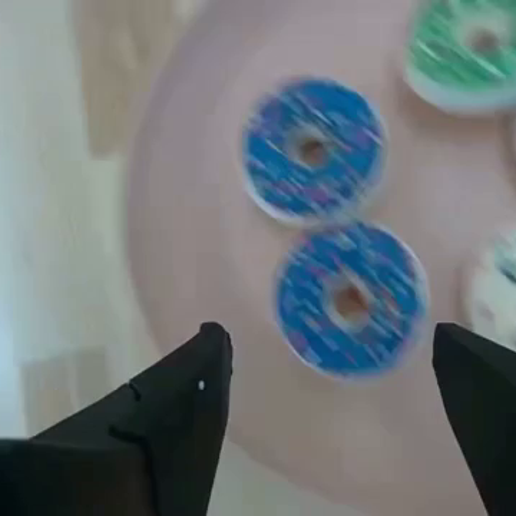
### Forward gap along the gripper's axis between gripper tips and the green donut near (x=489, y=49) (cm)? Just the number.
5.0

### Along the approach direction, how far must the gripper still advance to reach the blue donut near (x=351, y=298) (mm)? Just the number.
37

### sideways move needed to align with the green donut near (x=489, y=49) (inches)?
right: 1.8

